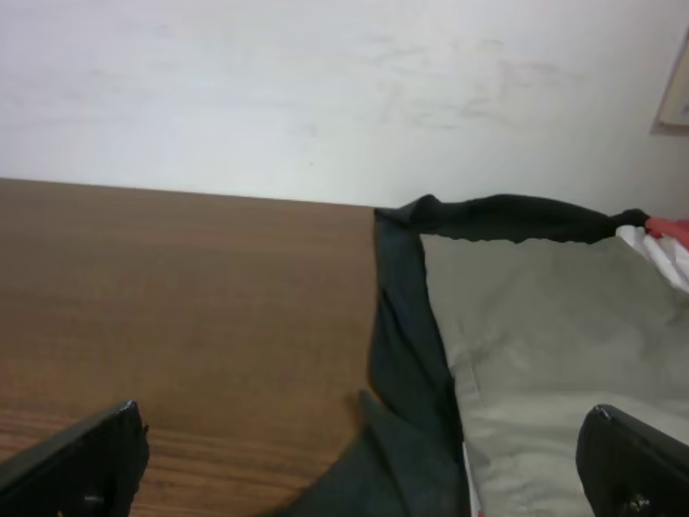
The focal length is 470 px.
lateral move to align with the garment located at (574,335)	Right by 7 inches
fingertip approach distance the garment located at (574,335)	10 inches
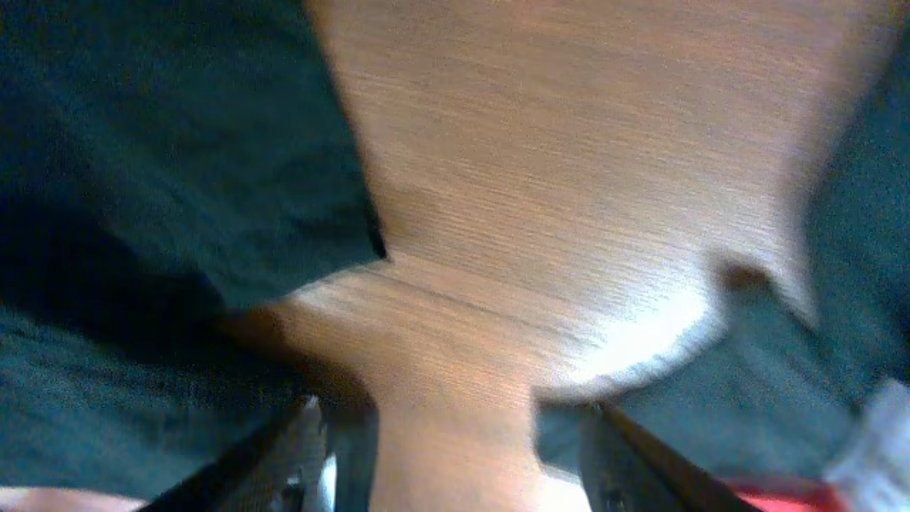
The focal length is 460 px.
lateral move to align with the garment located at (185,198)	Left by 6 inches
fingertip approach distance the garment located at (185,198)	6 inches
